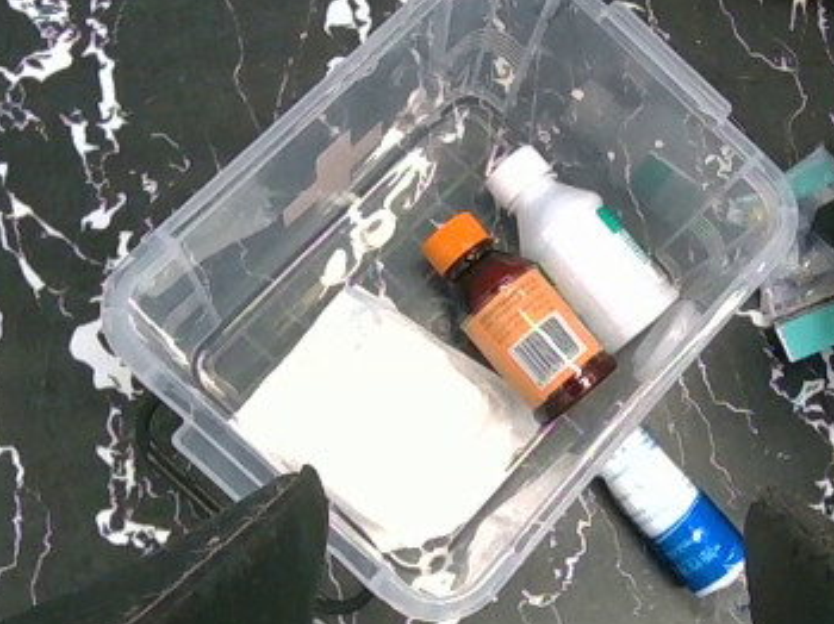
<question>How far laterally do the gripper fingers have to travel to be aligned with the brown bottle seen at [523, 325]? Tell me briefly.</question>
<answer>For the brown bottle seen at [523, 325]: 0.7 cm to the left.</answer>
<question>How far laterally do the gripper fingers have to travel to be aligned with the white bottle seen at [575, 239]? Tell me briefly.</question>
<answer>For the white bottle seen at [575, 239]: 1.6 cm to the right.</answer>
<question>How far laterally do the gripper fingers have to travel to be aligned with the orange cap seen at [465, 229]? Tell me briefly.</question>
<answer>For the orange cap seen at [465, 229]: 3.3 cm to the left.</answer>
<question>How far laterally do the gripper fingers have to travel to be aligned with the blue-labelled bottle seen at [656, 491]? Tell me briefly.</question>
<answer>For the blue-labelled bottle seen at [656, 491]: 5.3 cm to the right.</answer>
<question>Would the white bottle seen at [575, 239] remain out ahead of the end effector after it moves 51 cm forward? Reply YES or NO.</question>
<answer>NO.</answer>
<question>Tell me the along-axis distance from the gripper's tips to the orange cap seen at [465, 229]. Tell me briefly.</question>
<answer>About 23.7 cm, forward only.</answer>
